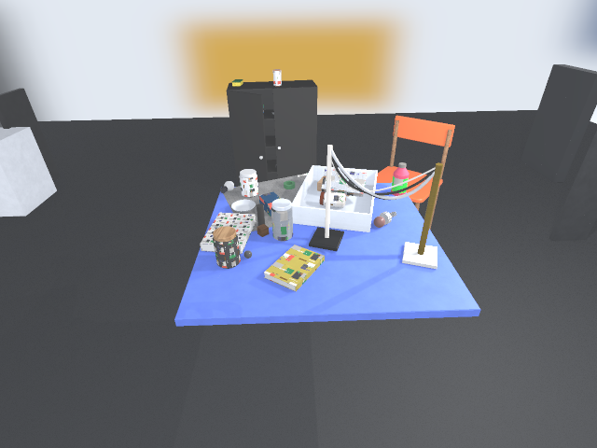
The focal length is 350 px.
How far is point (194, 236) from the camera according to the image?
2.768 m

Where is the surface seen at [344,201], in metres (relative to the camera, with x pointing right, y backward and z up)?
(0.185, -1.395, 0.091)

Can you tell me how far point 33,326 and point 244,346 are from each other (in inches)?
49.36

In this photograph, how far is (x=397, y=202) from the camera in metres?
1.472

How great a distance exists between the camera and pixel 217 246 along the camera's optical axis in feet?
3.504

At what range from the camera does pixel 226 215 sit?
1.338m

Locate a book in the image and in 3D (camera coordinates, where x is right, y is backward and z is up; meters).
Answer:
(294, 267), at (-0.013, -1.083, -0.135)

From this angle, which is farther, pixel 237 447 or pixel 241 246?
pixel 237 447

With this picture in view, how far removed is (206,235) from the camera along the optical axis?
1220 millimetres

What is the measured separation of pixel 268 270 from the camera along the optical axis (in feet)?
3.523

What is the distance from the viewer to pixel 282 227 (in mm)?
1203

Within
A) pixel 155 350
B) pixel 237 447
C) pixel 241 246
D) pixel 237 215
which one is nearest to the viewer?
pixel 241 246

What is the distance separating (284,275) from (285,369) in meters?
0.902

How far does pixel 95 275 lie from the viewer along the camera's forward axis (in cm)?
238.0

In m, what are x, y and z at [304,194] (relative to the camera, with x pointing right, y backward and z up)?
(0.026, -1.496, 0.126)

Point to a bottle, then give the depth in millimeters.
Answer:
[400, 177], 1468 millimeters

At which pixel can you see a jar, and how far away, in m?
[248,183], 1.484 m

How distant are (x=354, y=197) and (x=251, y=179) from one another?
45.1 cm

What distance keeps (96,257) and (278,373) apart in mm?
1690

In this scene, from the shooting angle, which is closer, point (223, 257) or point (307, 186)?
point (223, 257)
